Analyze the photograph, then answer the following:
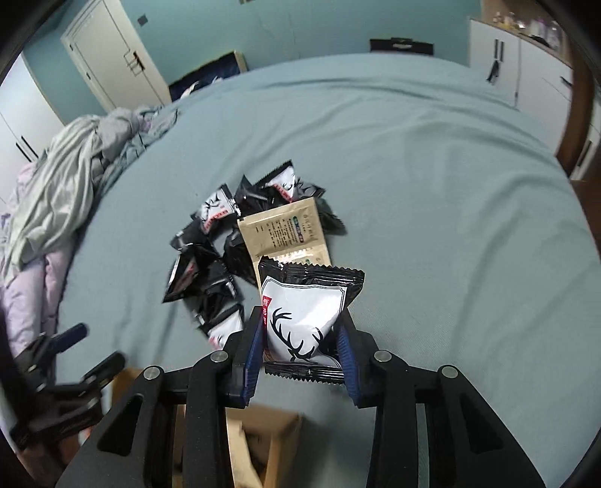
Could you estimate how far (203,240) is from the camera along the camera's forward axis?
26.5cm

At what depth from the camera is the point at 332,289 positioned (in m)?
0.104

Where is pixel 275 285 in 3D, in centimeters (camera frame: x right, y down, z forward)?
(-1.1, 1.4, 10.9)

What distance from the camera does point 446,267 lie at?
195 mm

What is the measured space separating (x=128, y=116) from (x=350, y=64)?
0.743 metres

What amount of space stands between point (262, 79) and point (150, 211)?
1.732 ft

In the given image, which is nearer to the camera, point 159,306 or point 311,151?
point 159,306

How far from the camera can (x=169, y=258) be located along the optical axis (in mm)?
284

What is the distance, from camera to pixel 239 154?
1.174 feet

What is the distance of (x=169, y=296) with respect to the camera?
0.689ft

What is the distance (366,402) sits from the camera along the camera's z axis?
0.062 metres

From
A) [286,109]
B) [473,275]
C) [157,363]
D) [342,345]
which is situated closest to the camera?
[342,345]

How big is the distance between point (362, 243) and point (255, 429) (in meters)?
0.192

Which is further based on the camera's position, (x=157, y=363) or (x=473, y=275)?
(x=157, y=363)

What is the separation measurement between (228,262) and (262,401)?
0.146m

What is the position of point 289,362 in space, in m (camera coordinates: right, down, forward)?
(-0.005, 0.053, 0.106)

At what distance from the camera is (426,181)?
24.5cm

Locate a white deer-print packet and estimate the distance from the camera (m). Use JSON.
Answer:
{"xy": [304, 319], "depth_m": 0.103}
